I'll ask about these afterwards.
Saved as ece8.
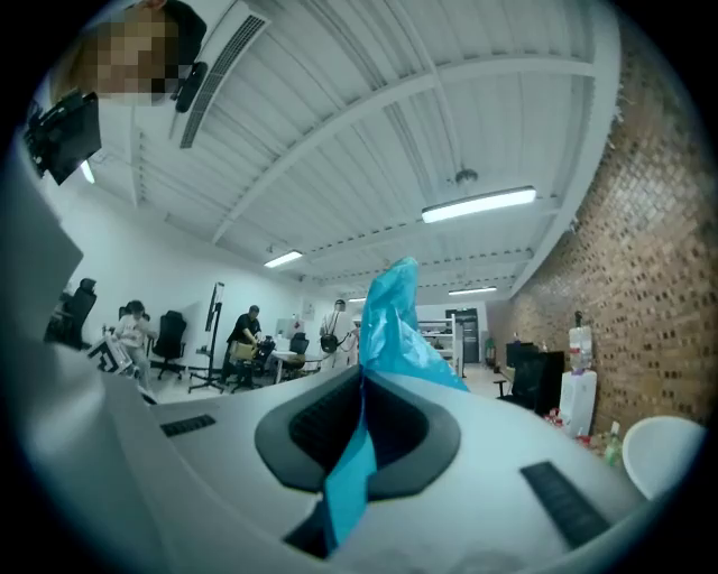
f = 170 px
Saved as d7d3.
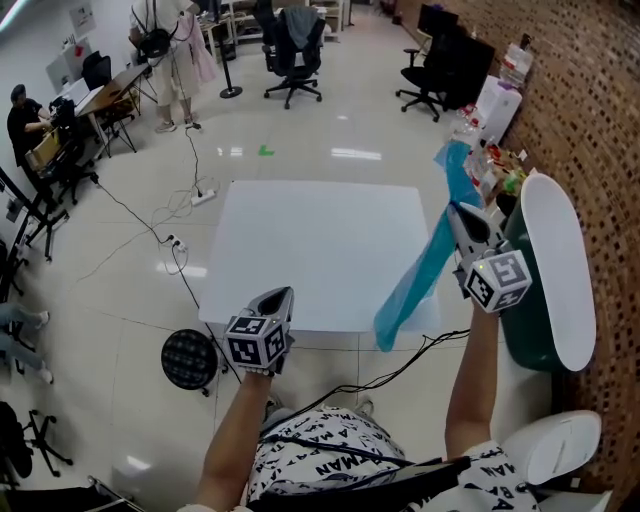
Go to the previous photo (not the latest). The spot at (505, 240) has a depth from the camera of 2.3 meters.
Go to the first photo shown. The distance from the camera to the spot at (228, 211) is 2.2 meters.
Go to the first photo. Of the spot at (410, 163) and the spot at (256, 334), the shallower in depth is the spot at (410, 163).
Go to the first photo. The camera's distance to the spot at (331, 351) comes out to 2.4 meters.
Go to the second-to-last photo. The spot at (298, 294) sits 4.7 meters from the camera.
